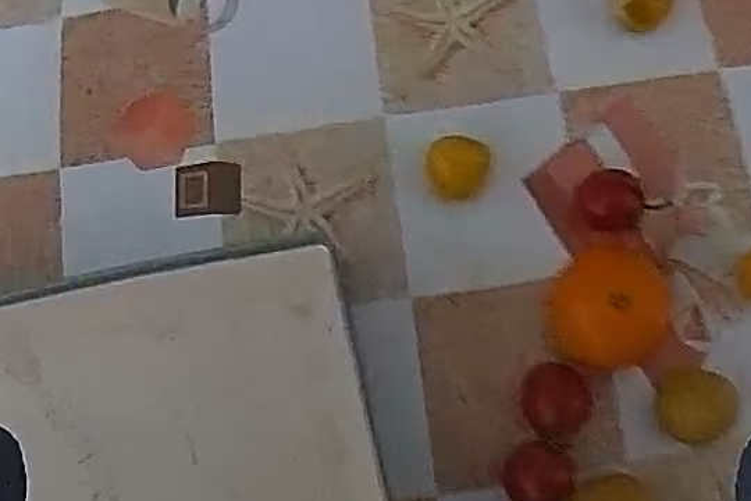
[request] Teleop here, how wide is the orange fruit seen at <611, 299> so I can set the jaws (m)?
[reply] It measures about 0.039 m.
[request] What's the range from the camera to the yellow fruit seen at <696, 407> (m)?
[reply] Roughly 0.248 m.
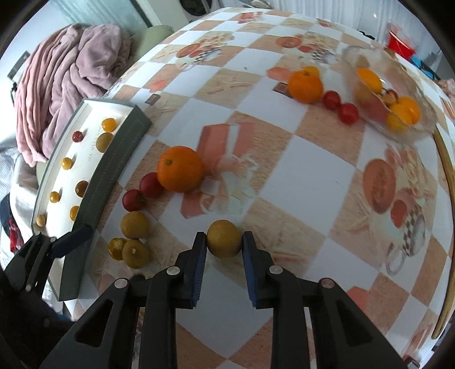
[request] Teleop here, how wide is the large orange seen at <181, 172> so I can set the jaws (m)?
[reply] It measures about 0.039 m.
[request] What's the range from the camera to the large orange seen at <181, 172> (m)?
[reply] Roughly 0.128 m.
